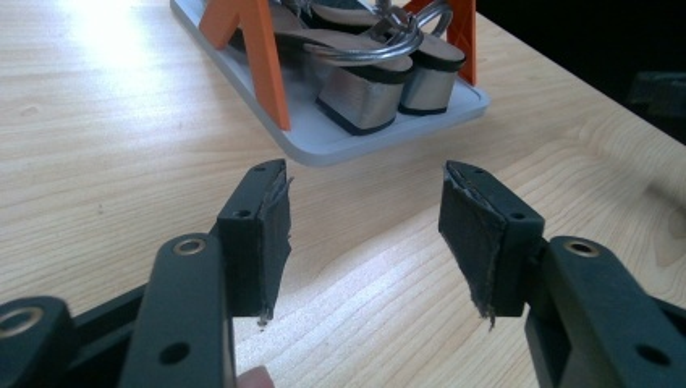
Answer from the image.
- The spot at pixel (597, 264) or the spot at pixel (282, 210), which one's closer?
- The spot at pixel (597, 264)
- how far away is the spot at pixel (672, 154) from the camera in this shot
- 43.0cm
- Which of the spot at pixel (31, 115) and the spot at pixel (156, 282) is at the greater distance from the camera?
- The spot at pixel (31, 115)
